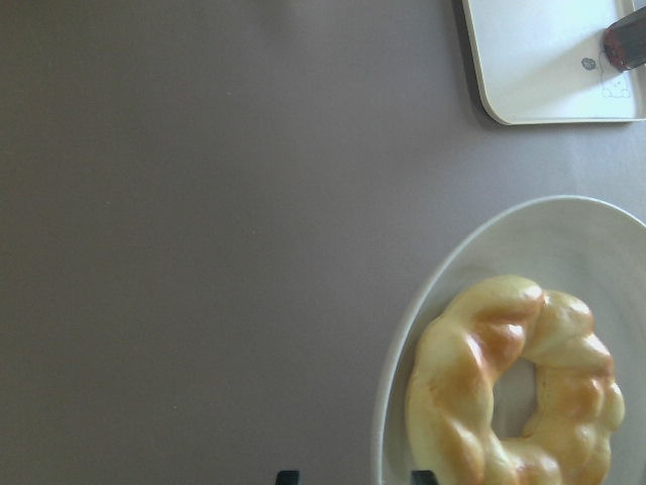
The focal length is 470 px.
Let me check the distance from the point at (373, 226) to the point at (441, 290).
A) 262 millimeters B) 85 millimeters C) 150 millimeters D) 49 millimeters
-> A)
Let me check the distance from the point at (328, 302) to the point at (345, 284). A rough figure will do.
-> 23 millimeters
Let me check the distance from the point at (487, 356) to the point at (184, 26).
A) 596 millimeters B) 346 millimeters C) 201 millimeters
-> B)
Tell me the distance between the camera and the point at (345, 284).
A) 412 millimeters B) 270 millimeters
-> A)
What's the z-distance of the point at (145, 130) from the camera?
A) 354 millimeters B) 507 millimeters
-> A)
